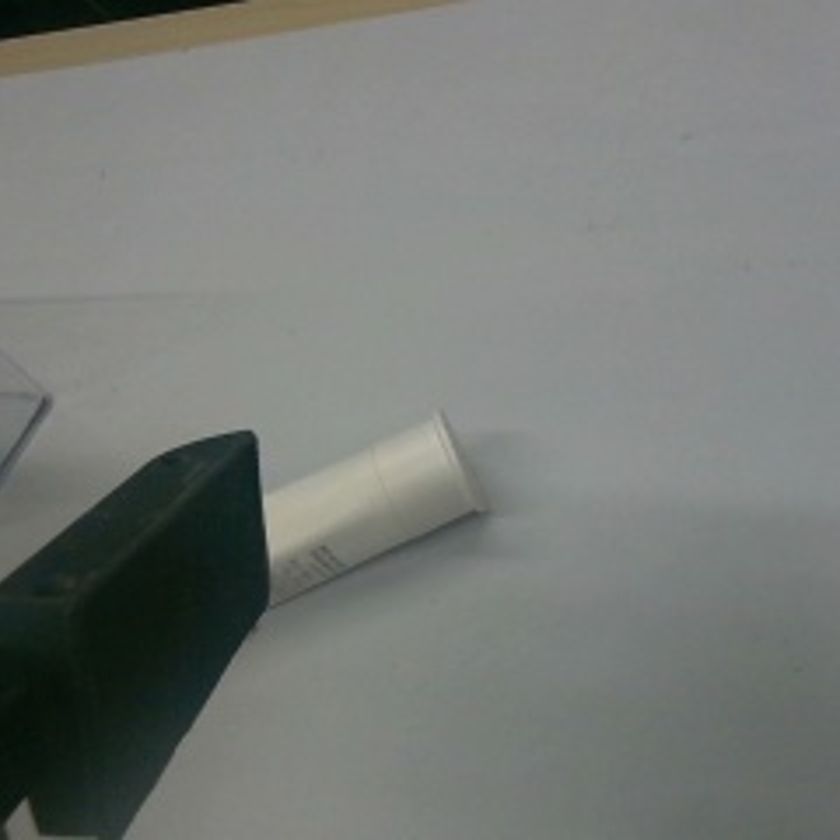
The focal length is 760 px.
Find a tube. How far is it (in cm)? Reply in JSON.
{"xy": [376, 509], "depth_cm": 17.3}
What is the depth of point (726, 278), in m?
0.218
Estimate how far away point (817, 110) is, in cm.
25.4
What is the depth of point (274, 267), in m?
0.267
